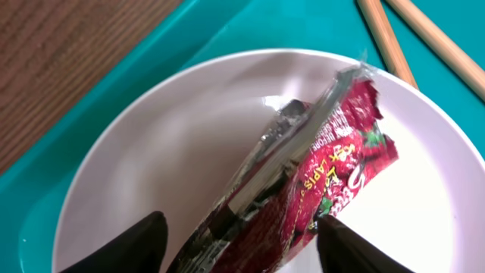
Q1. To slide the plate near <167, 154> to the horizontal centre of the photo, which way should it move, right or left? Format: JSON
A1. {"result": "right"}

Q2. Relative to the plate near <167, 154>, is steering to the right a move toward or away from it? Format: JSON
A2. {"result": "away from"}

